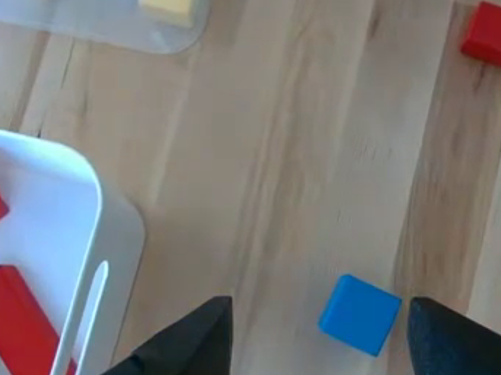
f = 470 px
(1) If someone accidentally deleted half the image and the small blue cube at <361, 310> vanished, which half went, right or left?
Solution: right
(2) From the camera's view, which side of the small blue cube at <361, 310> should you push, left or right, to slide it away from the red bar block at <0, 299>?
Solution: left
